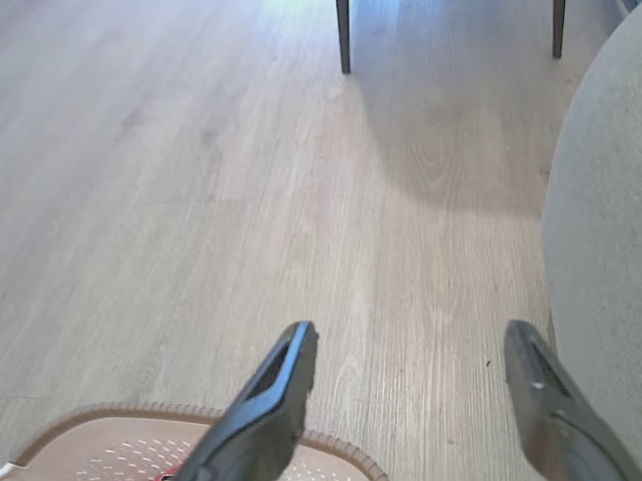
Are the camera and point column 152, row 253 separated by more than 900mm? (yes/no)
No
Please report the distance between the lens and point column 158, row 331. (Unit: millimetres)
595mm
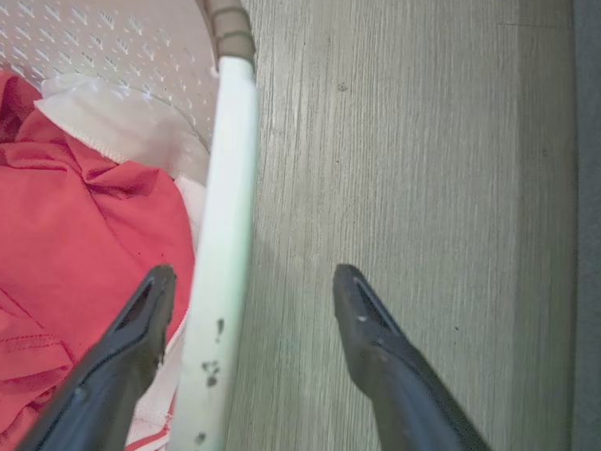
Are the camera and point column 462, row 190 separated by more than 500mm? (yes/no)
No
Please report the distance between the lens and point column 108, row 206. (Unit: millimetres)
180mm
